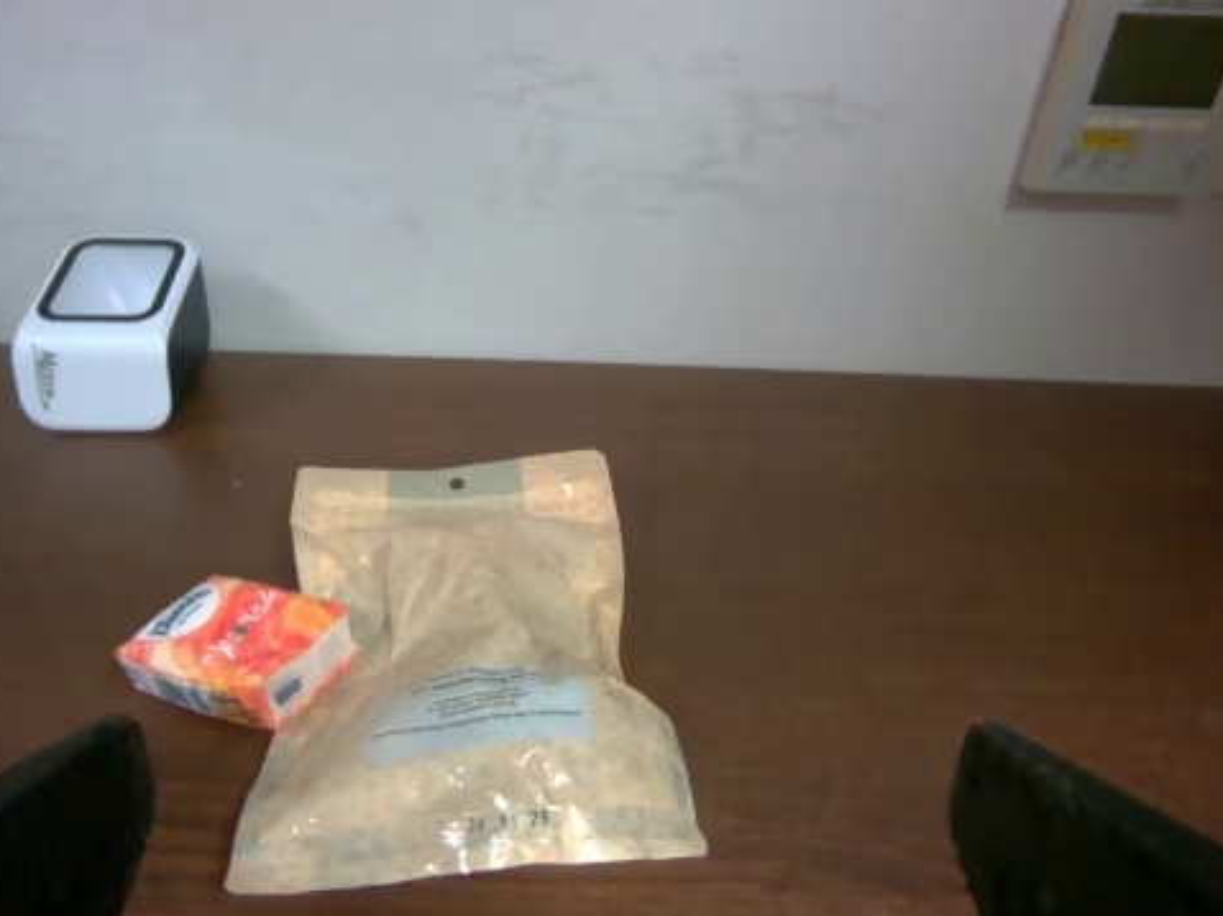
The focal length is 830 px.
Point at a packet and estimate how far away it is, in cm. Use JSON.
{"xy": [244, 648], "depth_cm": 30.1}
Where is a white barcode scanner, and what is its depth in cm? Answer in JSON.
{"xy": [108, 354], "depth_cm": 48.5}
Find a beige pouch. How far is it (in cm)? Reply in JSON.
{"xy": [479, 758], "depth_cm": 26.4}
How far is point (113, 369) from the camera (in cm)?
48.9
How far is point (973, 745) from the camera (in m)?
0.09
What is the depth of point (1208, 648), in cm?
36.9
